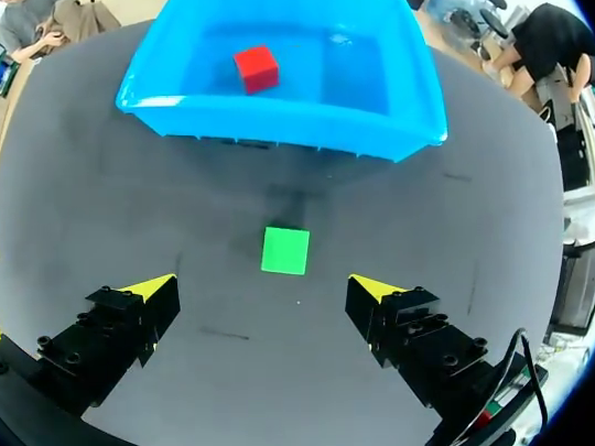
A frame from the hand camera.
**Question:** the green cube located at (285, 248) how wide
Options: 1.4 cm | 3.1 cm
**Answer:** 3.1 cm

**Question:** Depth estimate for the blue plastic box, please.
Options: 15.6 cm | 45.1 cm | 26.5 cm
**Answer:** 15.6 cm

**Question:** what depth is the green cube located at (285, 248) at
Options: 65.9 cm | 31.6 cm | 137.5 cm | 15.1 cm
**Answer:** 15.1 cm

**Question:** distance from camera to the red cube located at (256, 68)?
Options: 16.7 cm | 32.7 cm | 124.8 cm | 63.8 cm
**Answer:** 16.7 cm

